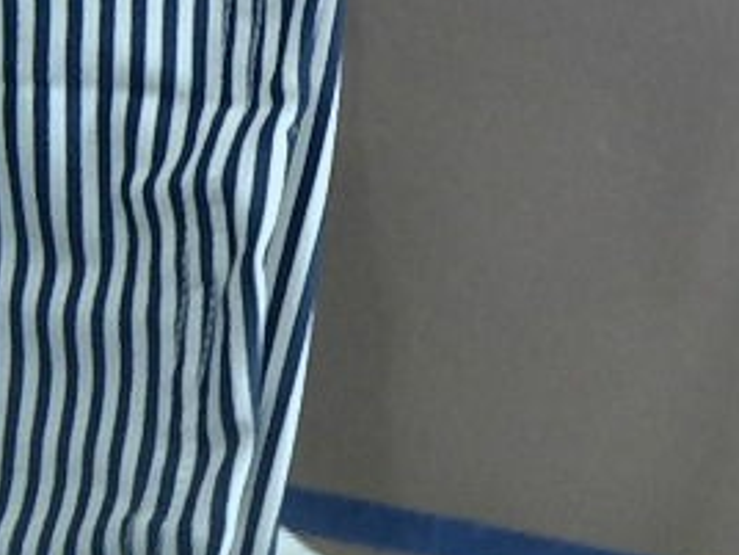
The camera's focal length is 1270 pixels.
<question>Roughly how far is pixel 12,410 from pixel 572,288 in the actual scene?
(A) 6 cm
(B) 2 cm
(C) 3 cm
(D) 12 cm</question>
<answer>D</answer>
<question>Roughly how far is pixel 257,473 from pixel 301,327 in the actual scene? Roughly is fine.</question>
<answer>3 cm</answer>
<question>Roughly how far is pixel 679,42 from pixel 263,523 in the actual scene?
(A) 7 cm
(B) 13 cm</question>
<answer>B</answer>
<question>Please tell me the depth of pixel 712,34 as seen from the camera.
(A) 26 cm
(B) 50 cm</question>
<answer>A</answer>
